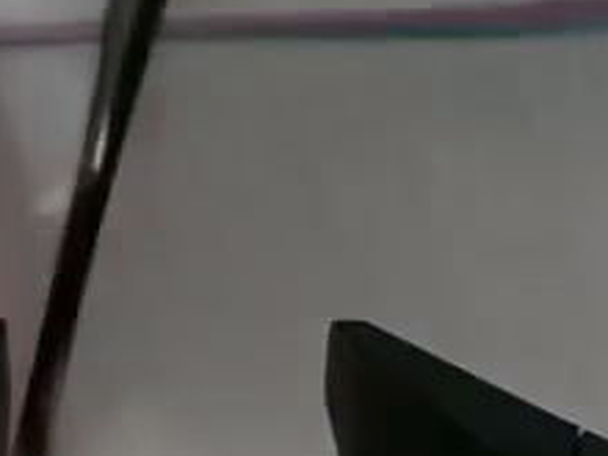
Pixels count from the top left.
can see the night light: no
